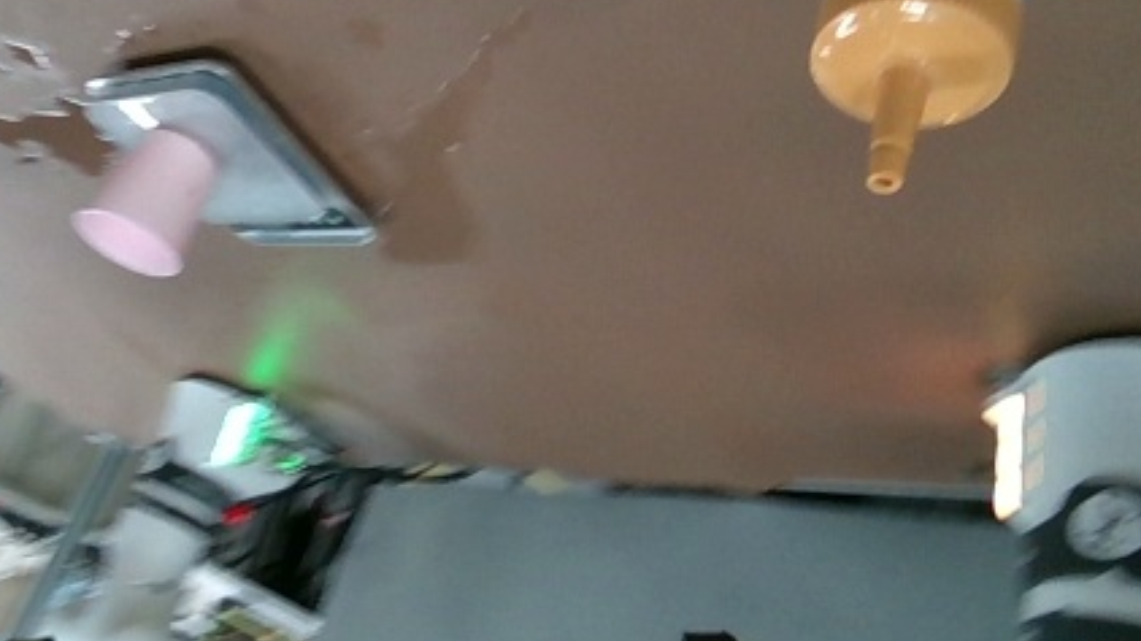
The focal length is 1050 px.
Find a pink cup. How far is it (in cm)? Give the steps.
Position in the image: (152, 196)
Opposite edges: (120, 263), (169, 131)
Size in the image = sqrt((169 - 120)^2 + (263 - 131)^2) = 141 px
True size: about 9.7 cm
Depth = focal length * true size / size in the image = 1050 * 9.7 / 141 = 72.2 cm
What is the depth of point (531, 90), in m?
0.62
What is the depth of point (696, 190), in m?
0.65
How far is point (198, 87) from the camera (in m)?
0.68
